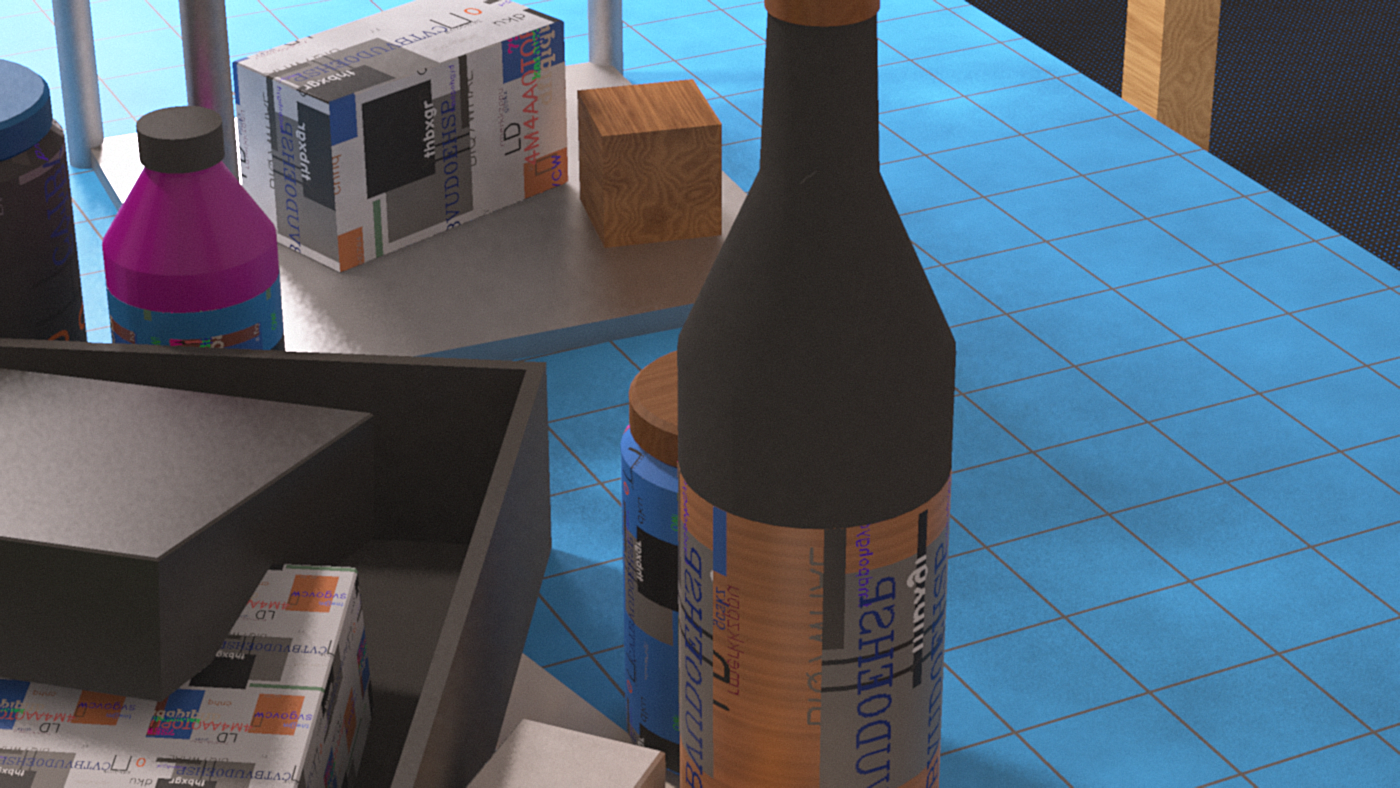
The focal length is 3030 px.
Point (567,499) is how far from the camera?
Answer:
Looks like 112.4 cm.
What's the range from the camera to point (449,324)?
Answer:
Around 122.8 cm.
How far does the cube @ (650,162) lie from the point of view of this shot?
Answer:
The camera is 127.8 cm from the cube @ (650,162).
